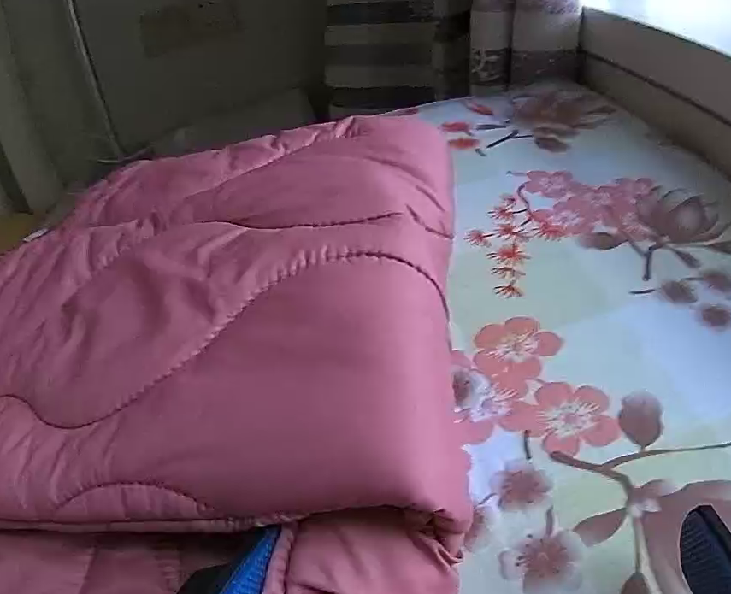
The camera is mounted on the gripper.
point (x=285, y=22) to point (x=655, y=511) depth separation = 0.828 m.
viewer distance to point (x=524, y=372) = 0.145 m.
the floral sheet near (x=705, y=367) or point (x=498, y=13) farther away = Point (x=498, y=13).
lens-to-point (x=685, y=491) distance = 0.103 m.
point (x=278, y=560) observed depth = 0.090 m.
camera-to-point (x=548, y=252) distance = 0.186 m.
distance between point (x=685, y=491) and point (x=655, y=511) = 0.010 m.
